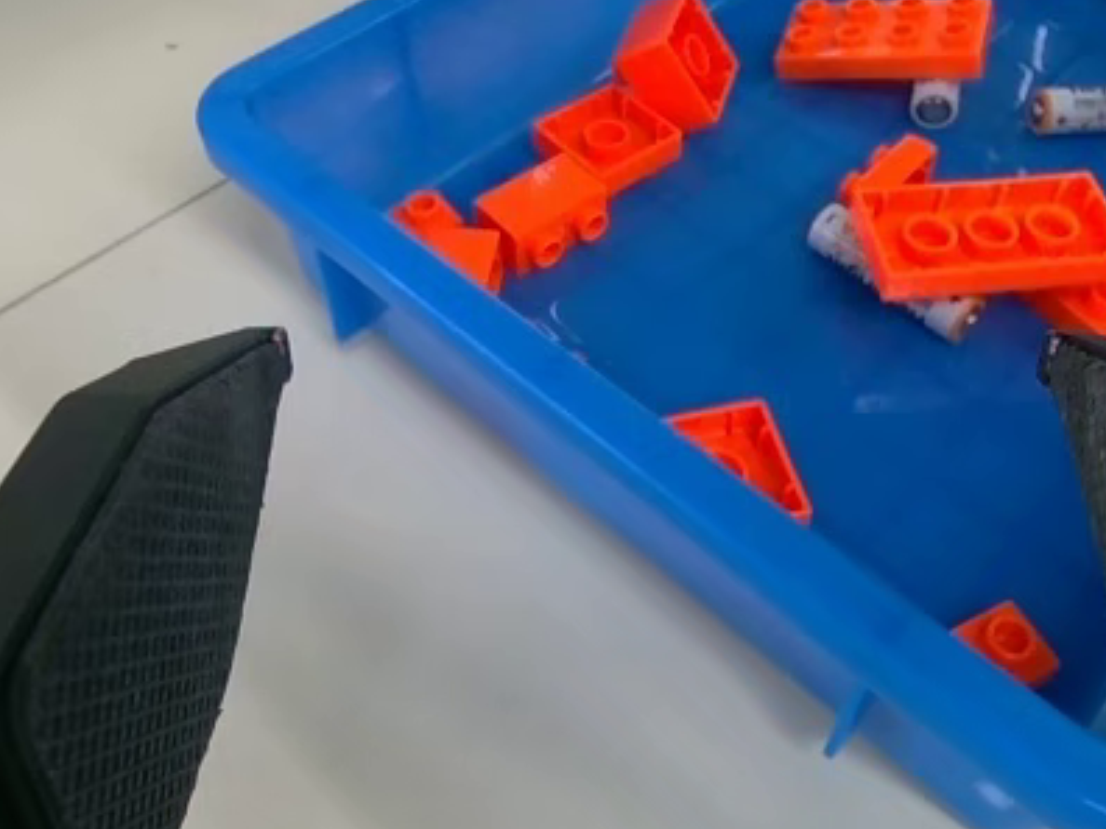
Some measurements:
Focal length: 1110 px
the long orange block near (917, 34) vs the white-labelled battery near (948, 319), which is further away The long orange block.
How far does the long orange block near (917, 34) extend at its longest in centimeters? 5.7 cm.
